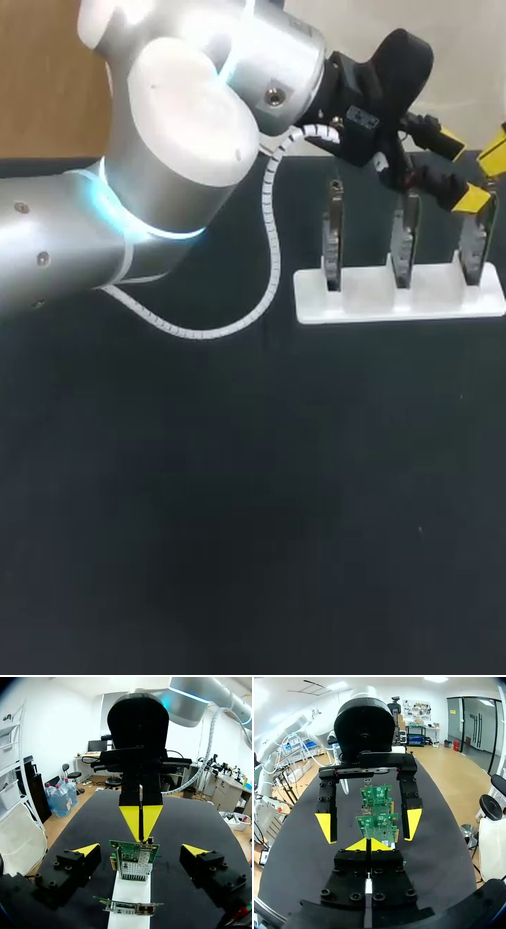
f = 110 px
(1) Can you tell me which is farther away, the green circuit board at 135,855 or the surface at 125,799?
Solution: the green circuit board at 135,855
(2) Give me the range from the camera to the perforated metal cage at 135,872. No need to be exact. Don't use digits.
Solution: sixteen centimetres
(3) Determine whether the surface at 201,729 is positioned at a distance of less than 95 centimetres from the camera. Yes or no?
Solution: no
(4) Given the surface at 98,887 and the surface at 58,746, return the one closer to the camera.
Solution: the surface at 98,887
